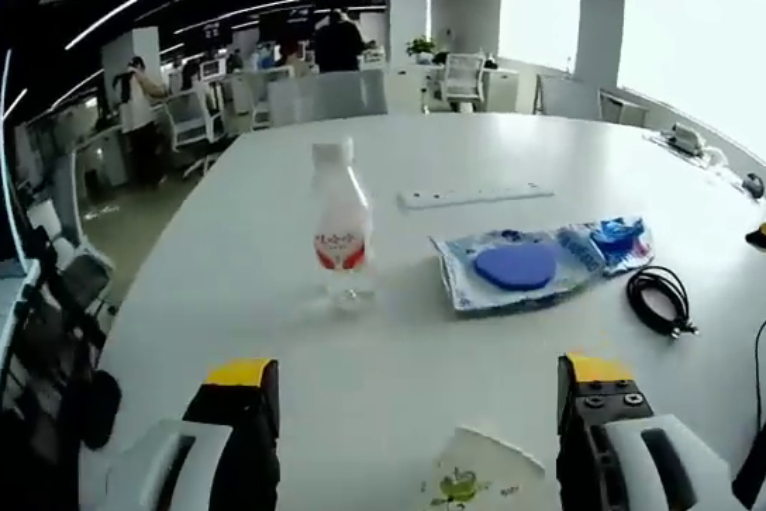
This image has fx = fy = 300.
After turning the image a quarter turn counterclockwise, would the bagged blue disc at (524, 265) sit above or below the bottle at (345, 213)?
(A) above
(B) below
A
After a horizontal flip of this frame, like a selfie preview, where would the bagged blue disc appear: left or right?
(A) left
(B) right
A
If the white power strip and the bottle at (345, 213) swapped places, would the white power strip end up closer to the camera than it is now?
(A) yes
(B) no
A
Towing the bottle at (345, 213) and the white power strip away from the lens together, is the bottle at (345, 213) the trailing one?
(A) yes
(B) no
A
